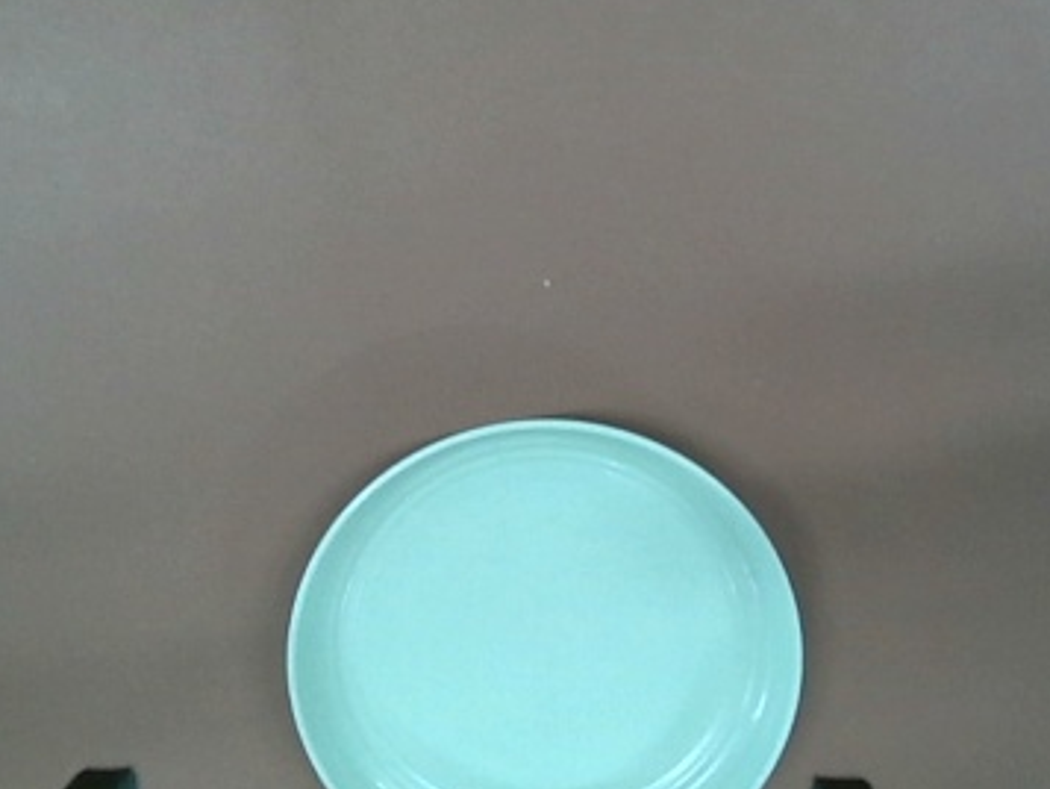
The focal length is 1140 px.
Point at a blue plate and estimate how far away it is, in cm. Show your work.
Location: (542, 660)
Endpoints: (289, 659), (801, 659)
Span in pixels = 801 − 289 = 512 px
Actual span ≈ 19.8 cm
Depth = focal length × actual span ÷ span in pixels = 1140 × 19.8 ÷ 512 = 44.1 cm
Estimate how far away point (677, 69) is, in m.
0.413
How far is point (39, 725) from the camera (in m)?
0.468
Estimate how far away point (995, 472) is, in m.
0.446
